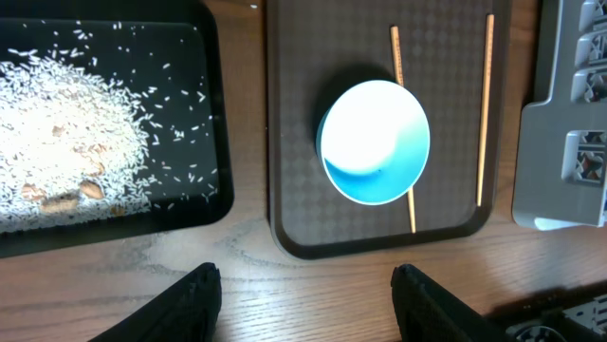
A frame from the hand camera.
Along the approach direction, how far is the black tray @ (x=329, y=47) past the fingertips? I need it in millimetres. Around 274 millimetres to go.
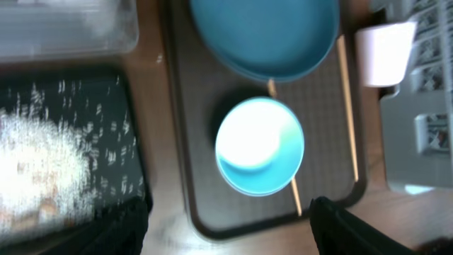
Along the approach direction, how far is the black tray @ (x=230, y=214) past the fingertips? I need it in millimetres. Around 169 millimetres to go.
